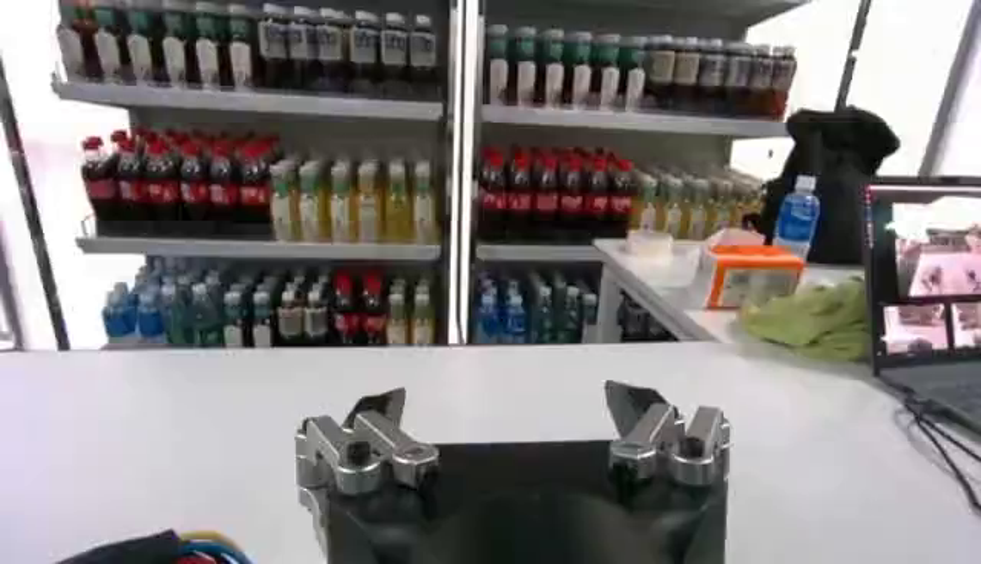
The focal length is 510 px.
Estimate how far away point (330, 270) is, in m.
1.530
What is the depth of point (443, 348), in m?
0.629
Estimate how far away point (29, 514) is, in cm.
35.2
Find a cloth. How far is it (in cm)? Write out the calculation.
Location: (816, 319)
Edge pixels: (799, 290), (811, 356)
Apparent span = sqrt((811 - 799)**2 + (356 - 290)**2) = 67 px
Actual span ~ 9.6 cm
Distance from the camera = focal length * actual span / apparent span = 510 * 9.6 / 67 = 73.1 cm
